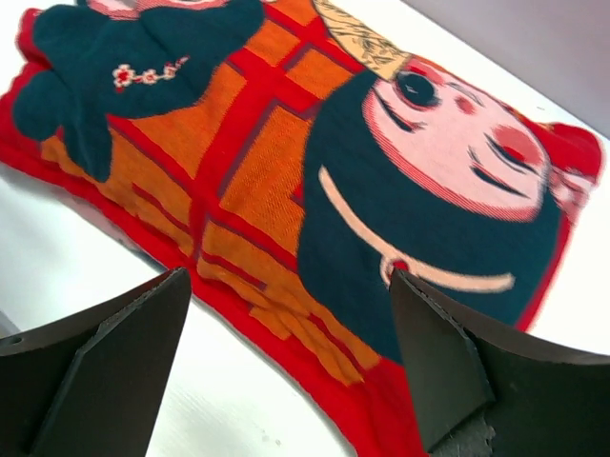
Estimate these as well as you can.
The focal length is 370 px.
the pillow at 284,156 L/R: Left.
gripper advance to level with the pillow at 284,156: 6 in.
